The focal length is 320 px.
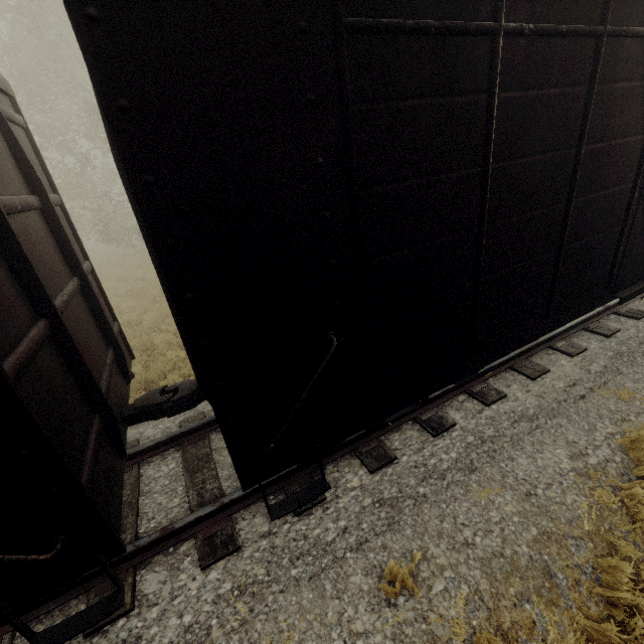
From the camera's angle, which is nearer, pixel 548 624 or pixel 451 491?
pixel 548 624

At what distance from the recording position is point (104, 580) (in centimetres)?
325

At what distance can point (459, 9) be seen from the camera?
2156mm

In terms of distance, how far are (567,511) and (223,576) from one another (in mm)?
3680

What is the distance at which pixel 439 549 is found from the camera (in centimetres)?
329

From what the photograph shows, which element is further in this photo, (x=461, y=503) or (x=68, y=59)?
(x=68, y=59)

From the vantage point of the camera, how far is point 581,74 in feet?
9.45

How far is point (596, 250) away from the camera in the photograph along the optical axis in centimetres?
404

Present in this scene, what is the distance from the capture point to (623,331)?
19.6ft

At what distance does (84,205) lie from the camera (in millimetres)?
19406

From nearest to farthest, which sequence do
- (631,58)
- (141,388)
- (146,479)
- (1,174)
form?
(1,174) → (631,58) → (146,479) → (141,388)

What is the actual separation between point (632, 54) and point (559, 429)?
4258 mm

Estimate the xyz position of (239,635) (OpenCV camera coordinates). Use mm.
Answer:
(-738, 2820, 2896)

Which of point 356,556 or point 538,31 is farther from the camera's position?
point 356,556

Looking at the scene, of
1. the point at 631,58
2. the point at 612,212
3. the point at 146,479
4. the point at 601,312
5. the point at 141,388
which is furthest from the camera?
the point at 141,388

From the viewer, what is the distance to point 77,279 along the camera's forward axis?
11.9ft

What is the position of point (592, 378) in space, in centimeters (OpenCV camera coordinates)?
(426, 90, 508)

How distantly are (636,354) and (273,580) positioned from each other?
6.58 metres

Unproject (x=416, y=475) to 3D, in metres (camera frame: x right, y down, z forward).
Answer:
(1.15, 1.88, 3.94)

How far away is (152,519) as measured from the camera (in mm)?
3861

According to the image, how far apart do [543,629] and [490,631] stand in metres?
0.50

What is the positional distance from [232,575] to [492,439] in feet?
11.5

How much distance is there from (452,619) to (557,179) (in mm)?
4251
